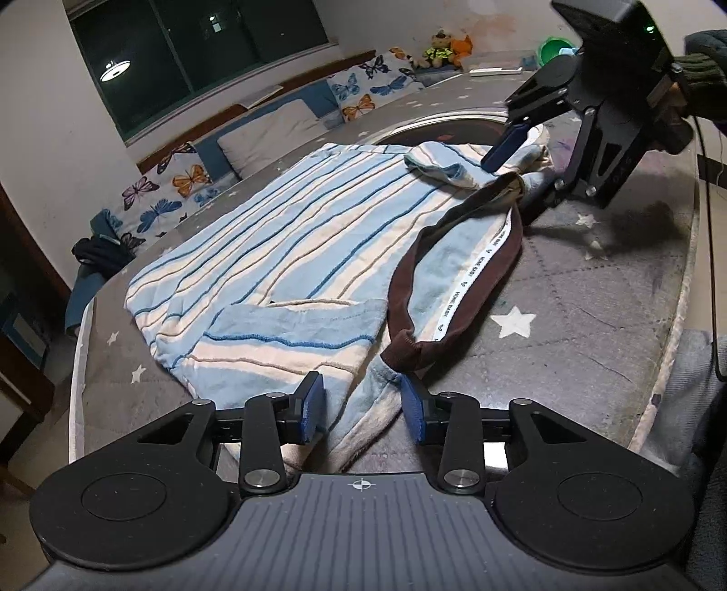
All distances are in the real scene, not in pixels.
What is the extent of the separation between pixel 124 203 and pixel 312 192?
1.593m

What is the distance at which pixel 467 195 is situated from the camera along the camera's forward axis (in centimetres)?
28.1

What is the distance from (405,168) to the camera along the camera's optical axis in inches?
14.80

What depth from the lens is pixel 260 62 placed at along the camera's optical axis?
7.856ft

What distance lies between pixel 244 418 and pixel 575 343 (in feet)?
0.527

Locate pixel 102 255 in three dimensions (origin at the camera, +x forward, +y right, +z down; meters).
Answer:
(1.098, -1.086, -0.182)

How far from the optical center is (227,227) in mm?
417

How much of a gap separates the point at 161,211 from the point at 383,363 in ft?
5.662

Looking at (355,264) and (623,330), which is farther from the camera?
(355,264)

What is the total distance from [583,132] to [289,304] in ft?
0.791

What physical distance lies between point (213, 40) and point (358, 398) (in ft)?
10.400

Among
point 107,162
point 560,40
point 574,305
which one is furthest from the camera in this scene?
point 107,162

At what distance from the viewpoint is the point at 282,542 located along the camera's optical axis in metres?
0.044

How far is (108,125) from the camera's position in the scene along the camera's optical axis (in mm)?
1353

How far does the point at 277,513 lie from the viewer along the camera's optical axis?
0.051m

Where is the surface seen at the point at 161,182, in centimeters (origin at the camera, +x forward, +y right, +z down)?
(147.6, -105.5, -61.0)

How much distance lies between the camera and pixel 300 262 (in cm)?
27.5

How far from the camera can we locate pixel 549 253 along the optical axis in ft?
0.682

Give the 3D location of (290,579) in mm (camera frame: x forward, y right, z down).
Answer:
(36, -11, 41)

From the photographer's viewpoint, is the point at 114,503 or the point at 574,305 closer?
the point at 114,503

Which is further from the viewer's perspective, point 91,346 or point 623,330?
point 91,346

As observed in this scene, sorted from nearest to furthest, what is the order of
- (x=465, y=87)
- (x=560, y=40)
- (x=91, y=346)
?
(x=91, y=346) → (x=465, y=87) → (x=560, y=40)

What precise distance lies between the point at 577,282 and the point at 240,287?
263 millimetres
